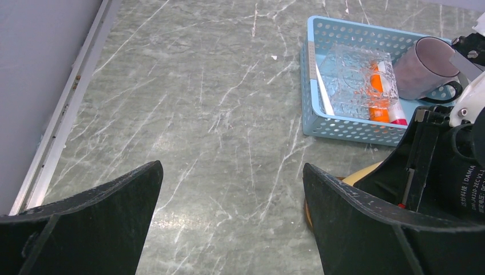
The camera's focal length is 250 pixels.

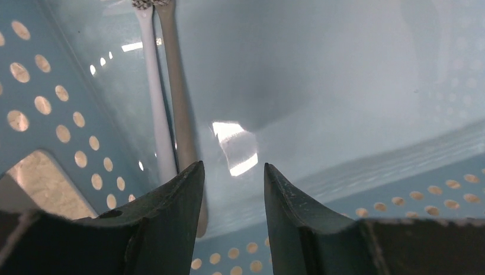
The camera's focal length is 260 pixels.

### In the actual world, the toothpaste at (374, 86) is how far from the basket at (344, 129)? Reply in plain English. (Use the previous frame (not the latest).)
Measured in 3D, the distance from the toothpaste at (374, 86) to the basket at (344, 129) is 10.3 cm.

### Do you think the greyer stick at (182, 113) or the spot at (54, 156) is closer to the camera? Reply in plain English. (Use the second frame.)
Looking at the greyer stick at (182, 113) and the spot at (54, 156), the camera sits closer to the spot at (54, 156).

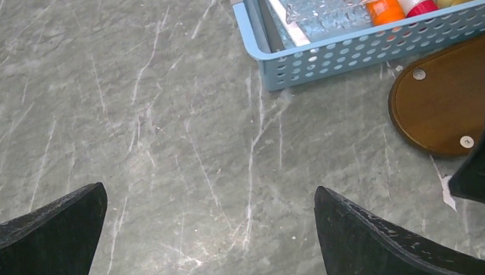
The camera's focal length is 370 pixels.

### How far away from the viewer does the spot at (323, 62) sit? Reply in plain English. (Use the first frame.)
The distance between the lens and the spot at (323, 62) is 45.9 cm.

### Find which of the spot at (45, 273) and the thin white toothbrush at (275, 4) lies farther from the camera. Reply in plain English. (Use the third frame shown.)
Comparing the thin white toothbrush at (275, 4) and the spot at (45, 273), the more distant object is the thin white toothbrush at (275, 4).

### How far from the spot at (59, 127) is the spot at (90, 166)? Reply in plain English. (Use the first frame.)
The real-world distance between the spot at (90, 166) and the spot at (59, 127) is approximately 10.0 cm.

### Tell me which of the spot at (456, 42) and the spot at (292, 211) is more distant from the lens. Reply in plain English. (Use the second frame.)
Seen from the camera, of the spot at (456, 42) and the spot at (292, 211) the further one is the spot at (456, 42).

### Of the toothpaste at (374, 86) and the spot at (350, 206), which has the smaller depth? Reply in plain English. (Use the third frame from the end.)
For the toothpaste at (374, 86) versus the spot at (350, 206), closer to the camera is the spot at (350, 206).

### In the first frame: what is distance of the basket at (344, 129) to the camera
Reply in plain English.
From the lens, the basket at (344, 129) is about 39.4 cm away.

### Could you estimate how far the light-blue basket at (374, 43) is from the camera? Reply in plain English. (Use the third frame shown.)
In camera coordinates, the light-blue basket at (374, 43) has a depth of 34.2 cm.

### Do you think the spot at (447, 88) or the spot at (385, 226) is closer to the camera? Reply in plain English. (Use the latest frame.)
Between the spot at (385, 226) and the spot at (447, 88), the nearer to the camera turns out to be the spot at (385, 226).

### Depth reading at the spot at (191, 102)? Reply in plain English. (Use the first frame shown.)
The spot at (191, 102) sits 43.0 cm from the camera.

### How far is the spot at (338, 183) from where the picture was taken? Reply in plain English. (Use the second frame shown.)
Seen from the camera, the spot at (338, 183) lies at a depth of 20.6 cm.

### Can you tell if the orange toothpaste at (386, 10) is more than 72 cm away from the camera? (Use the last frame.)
no

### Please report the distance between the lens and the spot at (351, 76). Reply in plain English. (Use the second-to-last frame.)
The spot at (351, 76) sits 16.4 cm from the camera.

